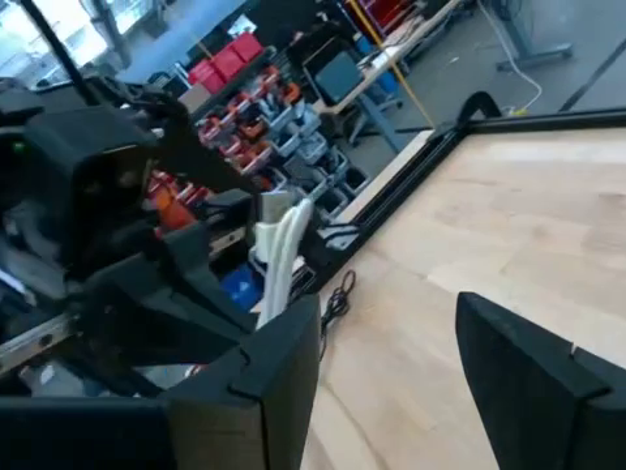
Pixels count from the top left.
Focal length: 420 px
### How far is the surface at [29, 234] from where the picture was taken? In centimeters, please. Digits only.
22.5

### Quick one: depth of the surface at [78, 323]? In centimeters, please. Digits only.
20.2

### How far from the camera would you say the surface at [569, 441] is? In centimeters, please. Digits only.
5.8

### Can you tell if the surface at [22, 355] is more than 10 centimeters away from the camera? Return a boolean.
True

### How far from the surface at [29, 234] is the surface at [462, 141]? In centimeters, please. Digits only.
73.5

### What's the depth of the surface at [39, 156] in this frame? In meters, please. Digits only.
0.204

